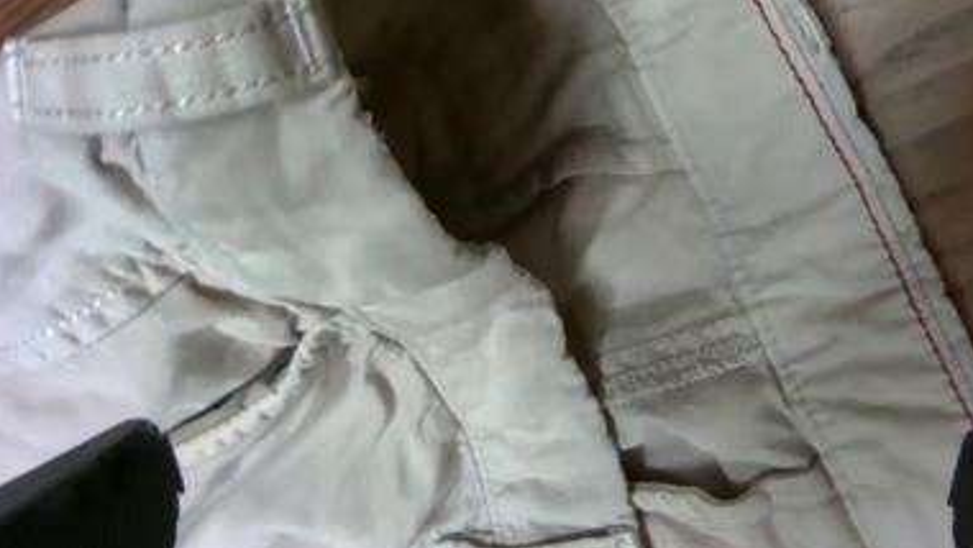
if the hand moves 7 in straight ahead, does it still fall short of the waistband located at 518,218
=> No.
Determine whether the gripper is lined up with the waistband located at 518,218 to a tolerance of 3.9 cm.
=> Yes.
